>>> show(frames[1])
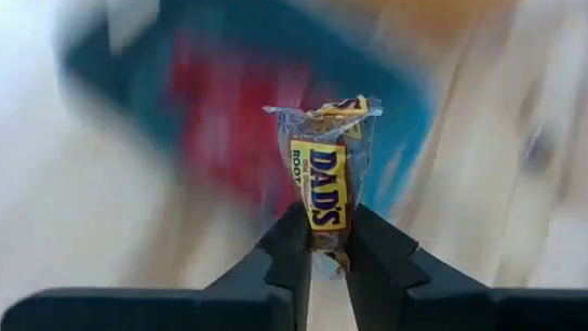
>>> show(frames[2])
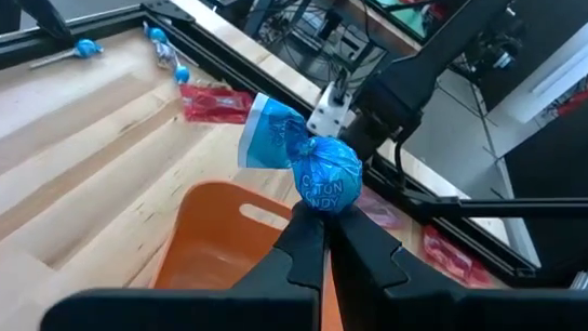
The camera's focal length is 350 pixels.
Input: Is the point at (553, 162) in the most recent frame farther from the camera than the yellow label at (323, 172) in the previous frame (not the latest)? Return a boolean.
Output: true
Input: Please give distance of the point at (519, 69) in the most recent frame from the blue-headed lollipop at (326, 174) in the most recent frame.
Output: 5176 mm
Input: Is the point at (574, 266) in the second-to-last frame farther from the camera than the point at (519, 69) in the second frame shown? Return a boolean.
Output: false
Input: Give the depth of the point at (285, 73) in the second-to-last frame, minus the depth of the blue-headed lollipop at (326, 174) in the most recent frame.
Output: 208 mm
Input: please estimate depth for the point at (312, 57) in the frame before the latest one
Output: 312 mm
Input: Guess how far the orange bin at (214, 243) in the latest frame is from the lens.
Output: 320 mm
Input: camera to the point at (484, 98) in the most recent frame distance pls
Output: 4651 mm
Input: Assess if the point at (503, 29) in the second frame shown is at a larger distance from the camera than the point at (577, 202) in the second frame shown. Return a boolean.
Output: true
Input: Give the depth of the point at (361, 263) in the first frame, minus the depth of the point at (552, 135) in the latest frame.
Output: -3142 mm
